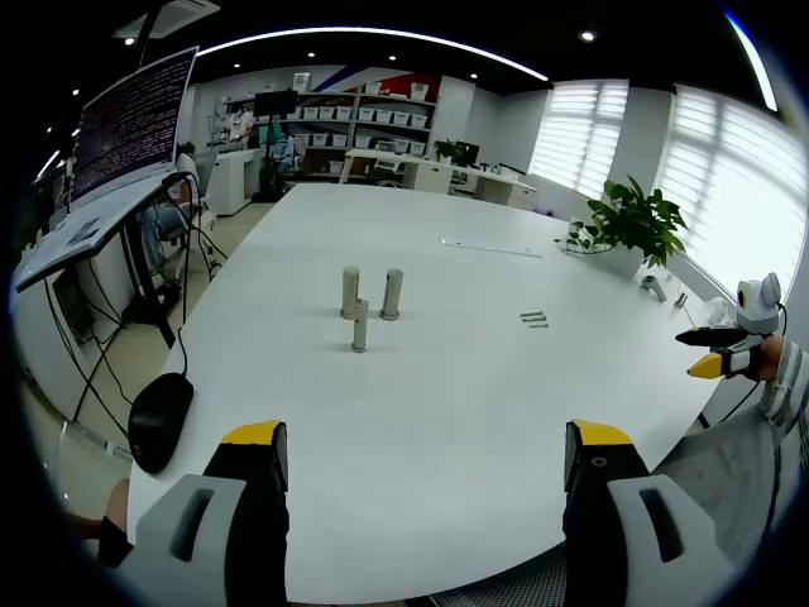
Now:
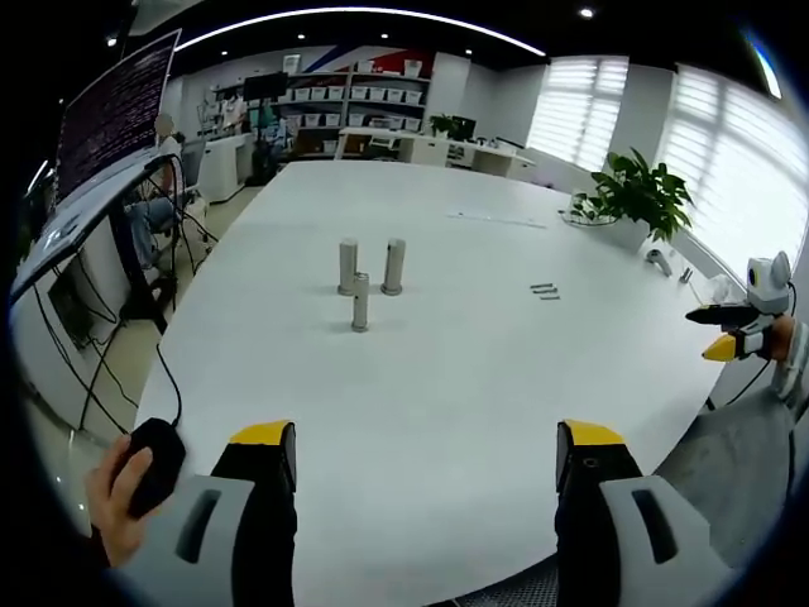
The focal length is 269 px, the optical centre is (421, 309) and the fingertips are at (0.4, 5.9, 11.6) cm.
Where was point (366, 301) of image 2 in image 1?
[365, 325]
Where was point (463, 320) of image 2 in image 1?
[456, 345]
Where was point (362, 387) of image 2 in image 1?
[358, 402]
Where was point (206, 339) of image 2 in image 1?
[214, 352]
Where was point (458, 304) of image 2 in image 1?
[452, 330]
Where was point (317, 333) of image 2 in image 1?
[318, 353]
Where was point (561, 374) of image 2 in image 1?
[549, 396]
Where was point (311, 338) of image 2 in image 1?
[313, 356]
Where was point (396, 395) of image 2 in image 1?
[389, 410]
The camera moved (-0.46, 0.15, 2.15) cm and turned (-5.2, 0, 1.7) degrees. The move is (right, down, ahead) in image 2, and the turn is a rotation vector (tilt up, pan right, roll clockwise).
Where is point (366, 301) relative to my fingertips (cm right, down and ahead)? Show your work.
Match in image 1: (365, 325)
Lens distortion: small
With the camera's turn undone = (365, 325) rotated by (5.2, 0, -1.7) degrees = (365, 302)
Shift in x = 365 − 366 = -1 px, too small to triangulate
Depth ≈ 24.6 cm
Right of the camera = (x − centre x) × depth ÷ focal length = (366 − 421) × 24.6 ÷ 269 = -5.0 cm
Down from the camera = (y − centre y) × depth ÷ focal length = (301 − 309) × 24.6 ÷ 269 = -0.7 cm
From the fingertips = (right, down, depth) − fingertips = (-5.0, -0.7, 24.6) − (0.4, 5.9, 11.6) = (-5.4, -6.6, 13.0) cm
Between the fingers? no
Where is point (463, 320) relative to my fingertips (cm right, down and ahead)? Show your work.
Match in image 1: (456, 345)
Lens distortion: small
With the camera's turn undone = (456, 345) rotated by (5.2, 0, -1.7) degrees = (456, 319)
Shift in x = 456 − 463 = -7 px, too small to triangulate
Depth ≈ 30.0 cm
Right of the camera = (x − centre x) × depth ÷ focal length = (463 − 421) × 30.0 ÷ 269 = 4.7 cm
Down from the camera = (y − centre y) × depth ÷ focal length = (320 − 309) × 30.0 ÷ 269 = 1.2 cm
From the fingertips = (right, down, depth) − fingertips = (4.7, 1.2, 30.0) − (0.4, 5.9, 11.6) = (4.3, -4.7, 18.4) cm
Between the fingers? no
